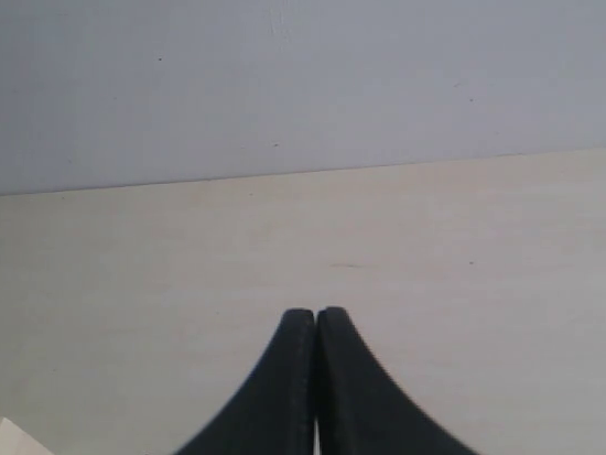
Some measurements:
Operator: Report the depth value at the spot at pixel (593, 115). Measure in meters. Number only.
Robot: 0.556
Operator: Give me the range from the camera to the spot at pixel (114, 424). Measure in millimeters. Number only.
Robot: 469
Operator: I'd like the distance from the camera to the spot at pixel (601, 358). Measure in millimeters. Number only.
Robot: 436
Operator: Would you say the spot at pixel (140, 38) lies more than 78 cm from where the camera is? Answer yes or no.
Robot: no
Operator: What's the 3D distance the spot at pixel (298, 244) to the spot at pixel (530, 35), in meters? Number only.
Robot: 0.299
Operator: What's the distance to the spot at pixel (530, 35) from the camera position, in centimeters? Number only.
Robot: 49.3
